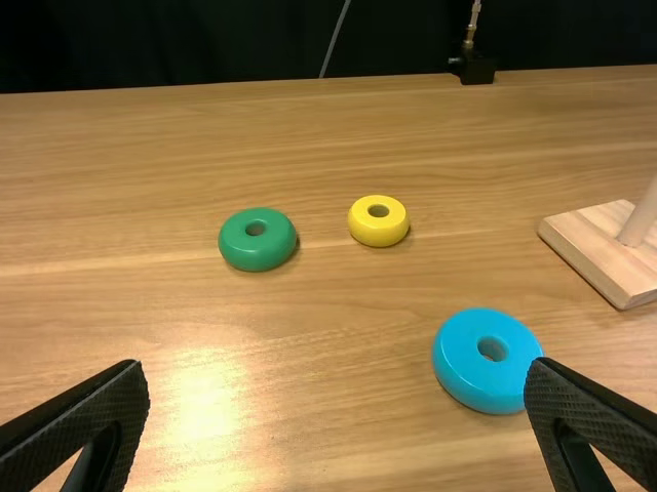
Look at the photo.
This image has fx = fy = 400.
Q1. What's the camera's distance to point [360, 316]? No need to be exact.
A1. 26 cm

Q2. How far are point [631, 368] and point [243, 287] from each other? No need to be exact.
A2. 25 cm

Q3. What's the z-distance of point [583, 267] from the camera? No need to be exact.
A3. 28 cm

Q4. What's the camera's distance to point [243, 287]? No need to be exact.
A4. 28 cm

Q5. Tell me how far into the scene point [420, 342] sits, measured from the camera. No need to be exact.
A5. 25 cm

